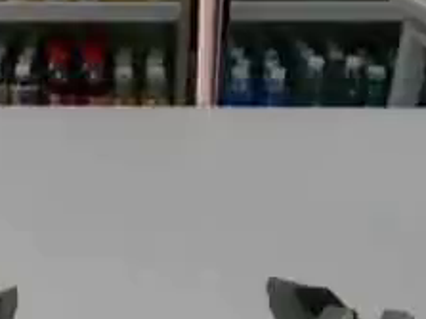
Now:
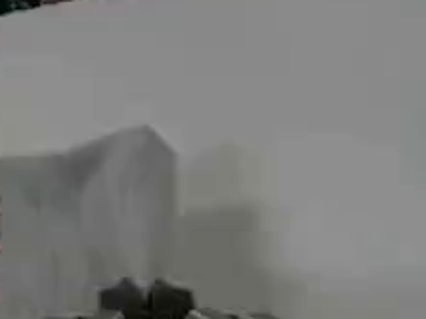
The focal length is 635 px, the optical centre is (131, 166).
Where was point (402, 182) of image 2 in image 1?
[232, 288]
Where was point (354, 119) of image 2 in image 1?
[210, 238]
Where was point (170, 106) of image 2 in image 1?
[73, 203]
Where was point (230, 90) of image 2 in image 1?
[122, 200]
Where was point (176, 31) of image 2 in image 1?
[92, 148]
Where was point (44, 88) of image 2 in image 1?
out of view
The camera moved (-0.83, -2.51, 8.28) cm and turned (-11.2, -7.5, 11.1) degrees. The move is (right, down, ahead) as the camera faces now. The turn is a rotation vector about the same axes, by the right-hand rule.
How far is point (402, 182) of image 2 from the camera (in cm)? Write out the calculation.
Same point in image 1: (232, 288)
Lens distortion: small
Corrected for the turn = (232, 288) rotated by (11.2, 7.5, -11.1) degrees = (327, 135)
Shift in x = 327 − 402 = -75 px
Pixels from centre = 327 − 131 = 196 px
Depth = (focal length × move right − pixels from centre × move ahead) ÷ shift = (635 × (-0.83) − 196 × 8.28) ÷ (-75) = (-527.05 − 1622.88) ÷ (-75) = -2149.93 ÷ (-75) = 28.7 cm
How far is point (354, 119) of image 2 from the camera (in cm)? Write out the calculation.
Same point in image 1: (210, 238)
Lens distortion: small
Corrected for the turn = (210, 238) rotated by (11.2, 7.5, -11.1) degrees = (297, 89)
Shift in x = 297 − 354 = -57 px
Pixels from centre = 297 − 131 = 166 px
Depth = (focal length × move right − pixels from centre × move ahead) ÷ shift = (635 × (-0.83) − 166 × 8.28) ÷ (-57) = (-527.05 − 1374.48) ÷ (-57) = -1901.53 ÷ (-57) = 33.4 cm
